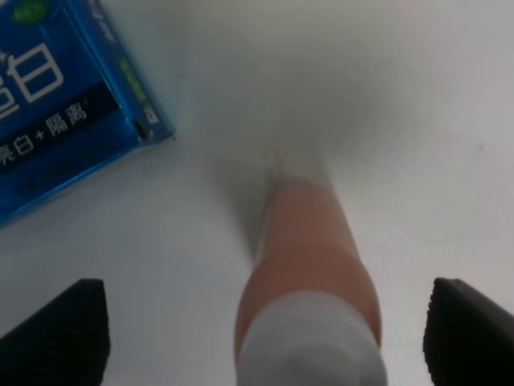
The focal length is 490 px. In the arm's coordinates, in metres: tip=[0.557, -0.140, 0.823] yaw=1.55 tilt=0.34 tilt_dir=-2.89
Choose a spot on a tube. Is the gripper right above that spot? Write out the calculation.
Tube: pixel (309, 265)
Where the gripper would land: (268, 315)
Error right in the image ~ 0.010 m
Error up in the image ~ 0.016 m
Image right, in the arm's axes = (cos(yaw), sin(yaw)) = (cos(1.55), sin(1.55)) = (0.021, 1.000)
Image up, in the arm's axes = (-sin(yaw), cos(yaw)) = (-1.000, 0.021)
Move = error right * image right + error up * image up = 0.010 * (0.021, 1.000) + 0.016 * (-1.000, 0.021) = (-0.016, 0.010) m
New position = tip + move = (0.557, -0.140) + (-0.016, 0.010) = (0.541, -0.130) m
Length of the move = sqrt((-0.016)**2 + 0.010**2) = 0.019 m
Lined up (within 0.02 m)? 0.019 < 0.02, so yes
